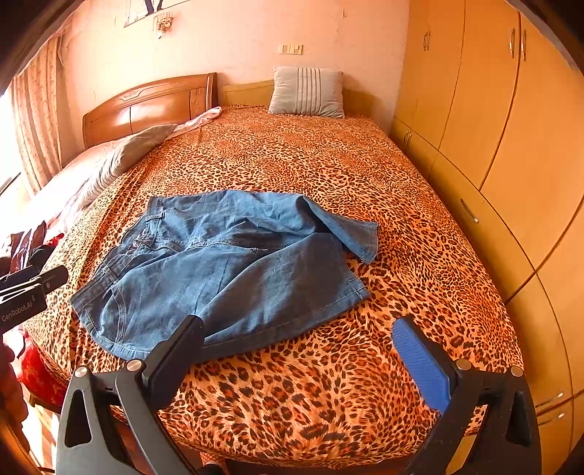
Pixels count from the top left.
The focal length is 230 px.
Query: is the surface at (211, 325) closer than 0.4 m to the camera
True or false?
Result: true
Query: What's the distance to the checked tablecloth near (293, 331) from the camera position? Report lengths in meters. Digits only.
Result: not in this picture
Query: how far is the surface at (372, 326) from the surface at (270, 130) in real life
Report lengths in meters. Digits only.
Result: 0.946
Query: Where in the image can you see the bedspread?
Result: (329, 380)
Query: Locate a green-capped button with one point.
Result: green-capped button not visible
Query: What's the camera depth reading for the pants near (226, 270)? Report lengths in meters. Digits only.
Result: 0.323
